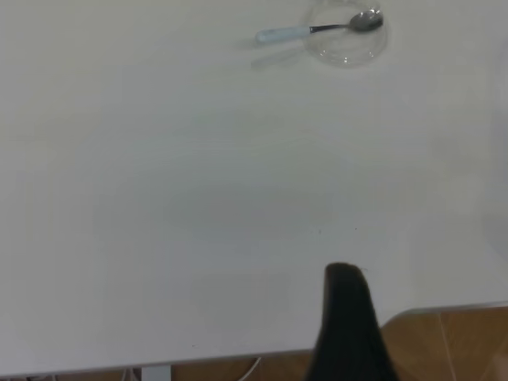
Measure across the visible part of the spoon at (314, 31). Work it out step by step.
Real size ≈ 13.0 cm
Opposite edges: (258, 42), (382, 18)
Size in pixels = √((382 − 258)² + (42 − 18)²) = 126 px
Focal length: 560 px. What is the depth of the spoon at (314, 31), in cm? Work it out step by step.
Distance = focal length × real size ÷ size in pixels = 560 × 13.0 ÷ 126 = 57.8 cm
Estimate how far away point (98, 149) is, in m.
0.521
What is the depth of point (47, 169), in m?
0.513
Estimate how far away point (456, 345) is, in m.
1.340
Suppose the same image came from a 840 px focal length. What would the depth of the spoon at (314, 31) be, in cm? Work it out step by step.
Distance = focal length × real size ÷ size in pixels = 840 × 13.0 ÷ 126 = 86.7 cm
